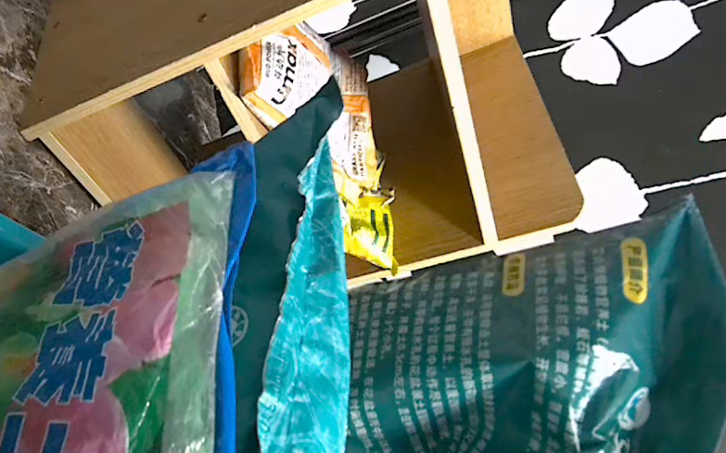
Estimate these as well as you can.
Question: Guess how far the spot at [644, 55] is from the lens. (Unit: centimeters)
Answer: about 95.1 centimeters

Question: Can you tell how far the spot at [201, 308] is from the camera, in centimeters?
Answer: about 14.3 centimeters

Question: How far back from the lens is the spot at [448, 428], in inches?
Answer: about 12.6 inches

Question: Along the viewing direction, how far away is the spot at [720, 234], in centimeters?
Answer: about 89.9 centimeters

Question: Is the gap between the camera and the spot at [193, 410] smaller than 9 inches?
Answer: yep

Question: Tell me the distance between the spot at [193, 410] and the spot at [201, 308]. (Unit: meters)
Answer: about 0.023 meters

